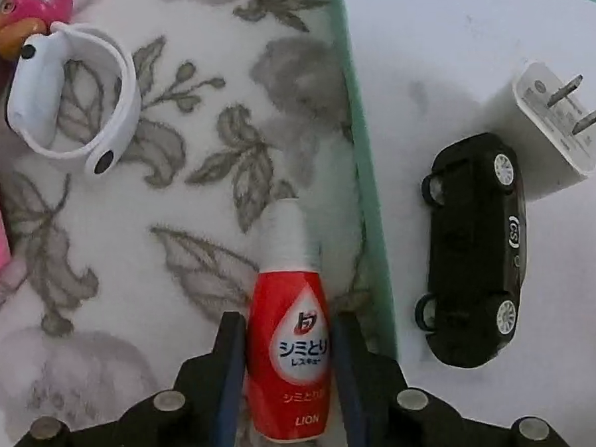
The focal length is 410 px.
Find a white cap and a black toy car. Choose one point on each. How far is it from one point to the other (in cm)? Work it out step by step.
White cap: at (287, 247), depth ≈ 12.7 cm
Black toy car: at (472, 188), depth ≈ 11.5 cm
Difference across the image ≈ 5.9 cm
Depth difference = 12.7 - 11.5 = 1.2 cm
Distance = √(difference across the image² + depth difference²) = √(5.9² + 1.2²) = 6.0 cm
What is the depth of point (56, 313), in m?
0.128
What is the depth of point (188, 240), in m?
0.137
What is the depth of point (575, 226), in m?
0.144
